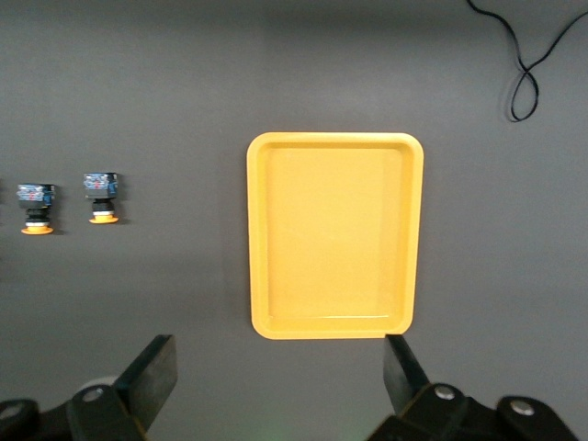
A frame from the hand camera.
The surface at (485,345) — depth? 0.637 m
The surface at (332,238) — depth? 0.589 m
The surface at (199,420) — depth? 0.656 m
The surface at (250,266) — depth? 0.573 m
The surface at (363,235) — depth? 0.589 m
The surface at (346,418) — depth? 0.661 m
